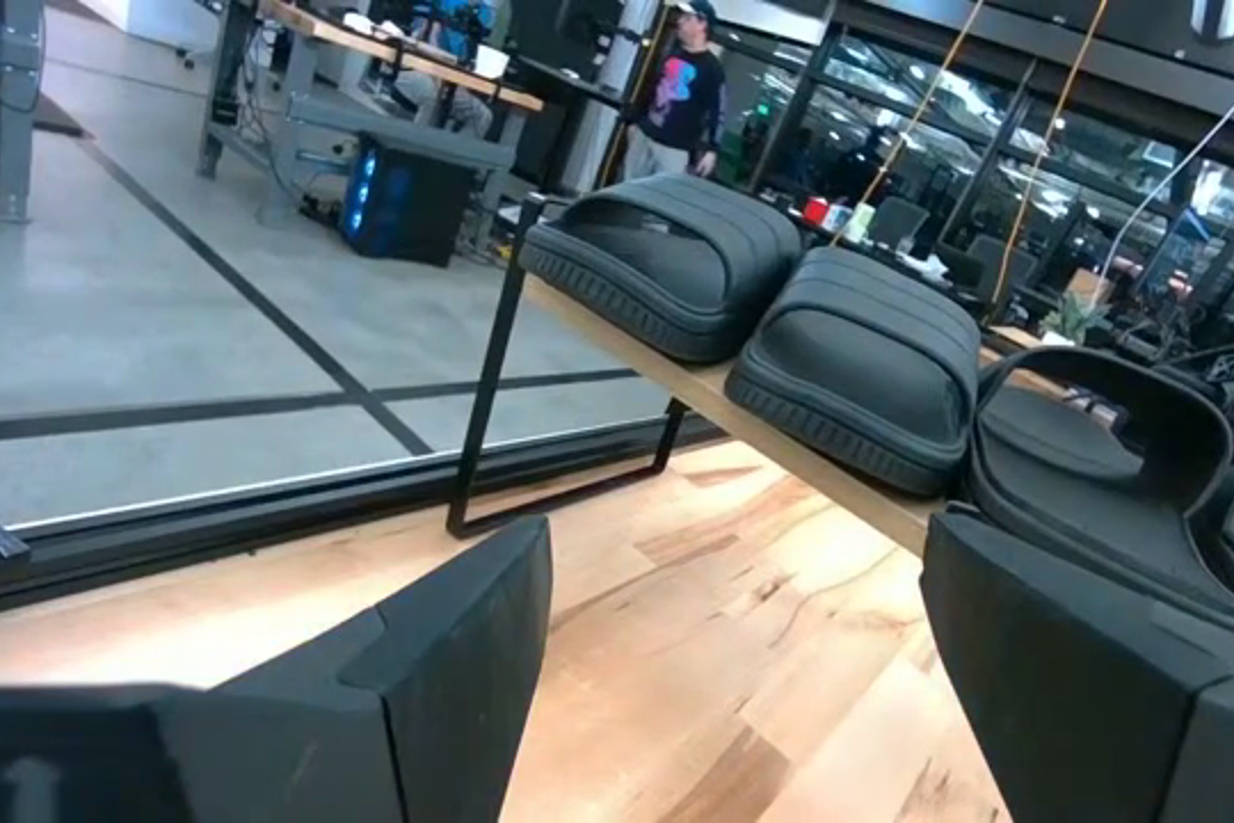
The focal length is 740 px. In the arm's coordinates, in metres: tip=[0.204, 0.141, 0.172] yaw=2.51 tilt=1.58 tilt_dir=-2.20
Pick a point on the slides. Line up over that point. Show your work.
Slides: at (853, 353)
Where the gripper would land: below the image
Offset right in the image ≈ 0.055 m
Offset up in the image ≈ 0.165 m
Image right, in the arm's axes = (cos(yaw), sin(yaw)) = (cos(2.51), sin(2.51)) = (-0.807, 0.590)
Image up, in the arm's axes = (-sin(yaw), cos(yaw)) = (-0.590, -0.807)
Move = offset right × image right + offset up × image up = 0.055 × (-0.807, 0.590) + 0.165 × (-0.590, -0.807) = (-0.142, -0.101) m
Goal = tip + move = (0.204, 0.141) + (-0.142, -0.101) = (0.062, 0.040) m
Length of the move = √((-0.142)² + (-0.101)²) = 0.174 m
Lined up to begin with (within 0.02 m)? 0.174 ≥ 0.02, so no
